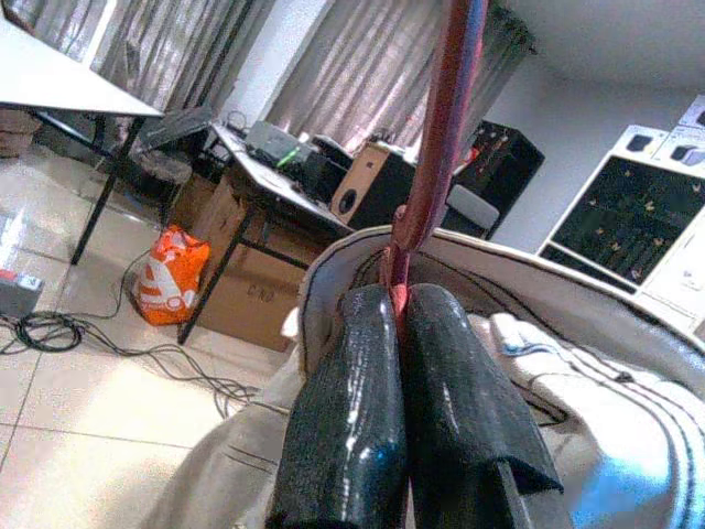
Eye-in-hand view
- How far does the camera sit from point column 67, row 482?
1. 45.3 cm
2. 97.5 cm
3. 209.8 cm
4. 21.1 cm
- 2
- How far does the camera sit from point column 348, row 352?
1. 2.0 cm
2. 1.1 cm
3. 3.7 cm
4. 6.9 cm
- 4
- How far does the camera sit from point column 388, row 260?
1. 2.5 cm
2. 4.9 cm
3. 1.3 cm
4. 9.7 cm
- 4
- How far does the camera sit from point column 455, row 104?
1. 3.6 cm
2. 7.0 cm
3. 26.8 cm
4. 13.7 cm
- 2
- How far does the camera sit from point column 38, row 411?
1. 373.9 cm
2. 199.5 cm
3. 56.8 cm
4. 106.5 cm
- 4
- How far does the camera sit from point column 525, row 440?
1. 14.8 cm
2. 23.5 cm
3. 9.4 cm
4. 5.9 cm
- 4
